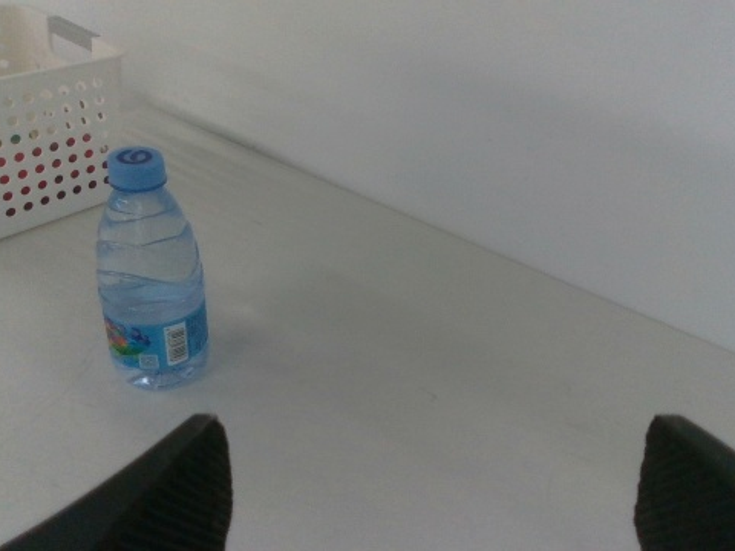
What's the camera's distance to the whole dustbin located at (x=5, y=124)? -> 55.1 centimetres
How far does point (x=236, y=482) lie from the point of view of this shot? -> 42.4 centimetres
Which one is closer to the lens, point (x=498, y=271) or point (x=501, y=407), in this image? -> point (x=501, y=407)
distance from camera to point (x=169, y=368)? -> 46.6 centimetres
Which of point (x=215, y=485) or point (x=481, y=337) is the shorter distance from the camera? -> point (x=215, y=485)
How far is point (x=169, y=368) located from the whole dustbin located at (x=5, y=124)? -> 24.8 centimetres
